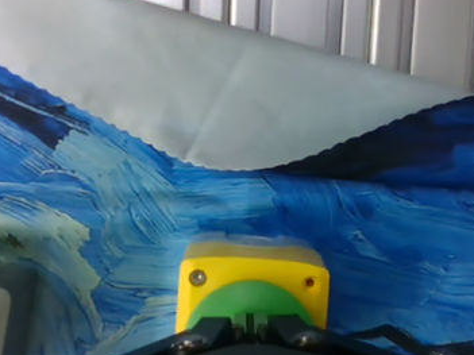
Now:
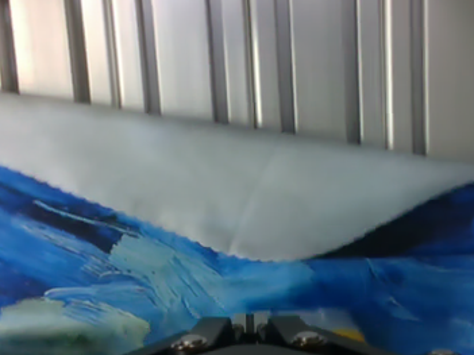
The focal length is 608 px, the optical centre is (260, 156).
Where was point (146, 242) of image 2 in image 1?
[96, 141]
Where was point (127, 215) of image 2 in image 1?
[77, 108]
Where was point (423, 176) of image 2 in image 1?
[405, 93]
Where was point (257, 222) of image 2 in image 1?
[219, 129]
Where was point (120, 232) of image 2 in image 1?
[68, 127]
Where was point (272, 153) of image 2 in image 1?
[242, 52]
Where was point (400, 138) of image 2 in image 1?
[383, 56]
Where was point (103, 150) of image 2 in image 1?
[58, 28]
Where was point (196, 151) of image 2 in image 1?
[160, 41]
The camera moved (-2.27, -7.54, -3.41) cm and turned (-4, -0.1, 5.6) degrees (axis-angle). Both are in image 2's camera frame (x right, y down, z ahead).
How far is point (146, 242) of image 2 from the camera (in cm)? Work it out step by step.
In image 1: (96, 141)
Lens distortion: small
Without the rotation = (96, 141) rotated by (4, 0.1, -5.6) degrees = (94, 115)
Disparity in y = 115 - 242 = -127 px
Pixels from centre = 115 - 156 = -41 px
Depth = (focal length · move down - pixels from centre · move ahead) / disparity = (608 · (-7.54) - (-41) · (-3.41)) / (-127) = (-4584.32 - 139.81) / (-127) = -4724.13 / (-127) = 37.2 cm
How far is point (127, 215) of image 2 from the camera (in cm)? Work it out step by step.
In image 1: (77, 108)
Lens distortion: small
Without the rotation = (77, 108) rotated by (4, 0.1, -5.6) degrees = (71, 83)
Disparity in y = 83 - 215 = -132 px
Pixels from centre = 83 - 156 = -73 px
Depth = (focal length · move down - pixels from centre · move ahead) / disparity = (608 · (-7.54) - (-73) · (-3.41)) / (-132) = (-4584.32 - 248.93) / (-132) = -4833.25 / (-132) = 36.6 cm
